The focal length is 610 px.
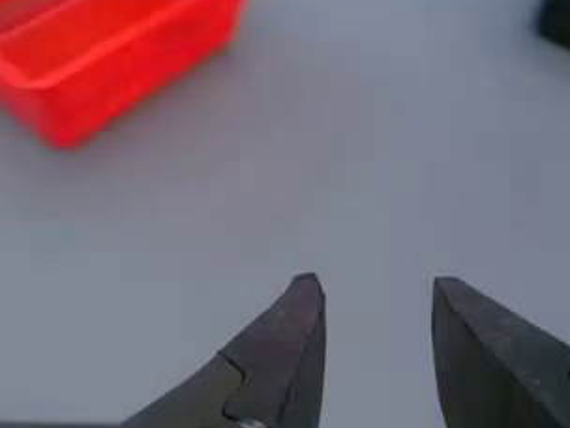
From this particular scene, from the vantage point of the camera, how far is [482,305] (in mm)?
92

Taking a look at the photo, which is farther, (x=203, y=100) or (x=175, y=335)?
(x=203, y=100)

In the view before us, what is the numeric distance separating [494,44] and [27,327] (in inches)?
12.60

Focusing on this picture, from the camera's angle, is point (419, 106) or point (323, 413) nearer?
point (323, 413)

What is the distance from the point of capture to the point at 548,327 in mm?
271

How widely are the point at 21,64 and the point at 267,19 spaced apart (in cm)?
14.4

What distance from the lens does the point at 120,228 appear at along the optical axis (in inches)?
10.84

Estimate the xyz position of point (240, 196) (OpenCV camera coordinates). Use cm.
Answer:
(-2.1, -0.9, 29.4)

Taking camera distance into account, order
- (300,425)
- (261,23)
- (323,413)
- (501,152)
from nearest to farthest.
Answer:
(300,425), (323,413), (501,152), (261,23)

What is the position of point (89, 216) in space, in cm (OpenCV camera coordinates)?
(-8.8, 0.1, 27.7)

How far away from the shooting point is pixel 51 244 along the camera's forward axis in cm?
26.6

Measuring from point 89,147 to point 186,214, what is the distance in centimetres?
6.2

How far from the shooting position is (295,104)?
335 millimetres

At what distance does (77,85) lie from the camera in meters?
0.266

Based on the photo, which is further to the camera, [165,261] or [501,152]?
[501,152]

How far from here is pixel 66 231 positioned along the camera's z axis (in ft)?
0.889

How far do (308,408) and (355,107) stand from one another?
0.900ft

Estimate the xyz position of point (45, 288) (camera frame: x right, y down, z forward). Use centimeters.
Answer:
(-9.9, 3.0, 25.4)

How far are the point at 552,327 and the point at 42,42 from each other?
30.0 cm

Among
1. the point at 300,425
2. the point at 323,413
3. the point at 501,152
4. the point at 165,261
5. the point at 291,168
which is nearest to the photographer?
the point at 300,425

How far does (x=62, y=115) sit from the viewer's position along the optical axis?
10.80 inches

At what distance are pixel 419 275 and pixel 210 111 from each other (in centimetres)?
13.8

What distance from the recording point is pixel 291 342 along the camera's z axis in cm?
7.9
